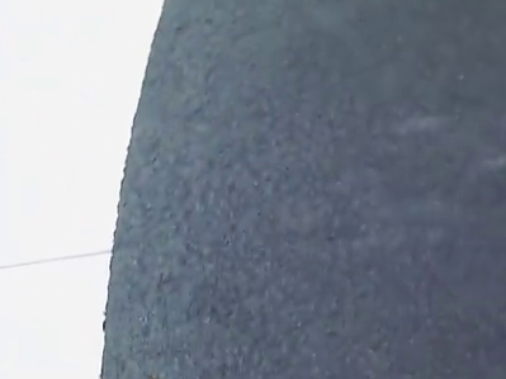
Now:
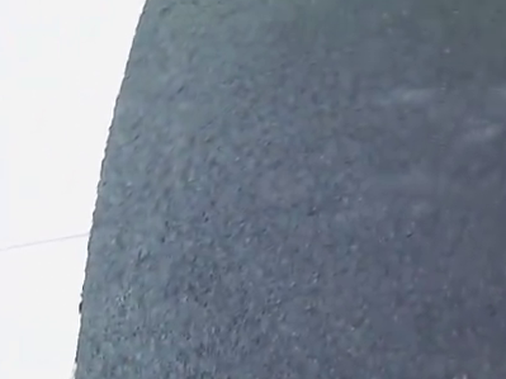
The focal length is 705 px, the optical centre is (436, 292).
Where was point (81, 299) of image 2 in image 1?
[105, 318]
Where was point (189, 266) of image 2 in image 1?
[211, 289]
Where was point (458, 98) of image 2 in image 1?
[472, 125]
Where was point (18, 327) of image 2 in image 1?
[41, 344]
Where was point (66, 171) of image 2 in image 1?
[86, 190]
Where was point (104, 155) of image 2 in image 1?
[123, 175]
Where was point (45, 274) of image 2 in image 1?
[66, 292]
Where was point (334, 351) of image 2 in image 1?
[353, 373]
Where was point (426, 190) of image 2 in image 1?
[441, 217]
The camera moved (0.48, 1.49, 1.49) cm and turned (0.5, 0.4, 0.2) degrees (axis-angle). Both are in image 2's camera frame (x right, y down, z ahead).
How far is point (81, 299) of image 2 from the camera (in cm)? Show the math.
Match in image 1: (105, 318)
Lens distortion: too large to triangulate
Depth ≈ 33.2 cm
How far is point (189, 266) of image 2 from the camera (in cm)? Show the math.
Match in image 1: (211, 289)
Lens distortion: too large to triangulate
Depth ≈ 33.4 cm
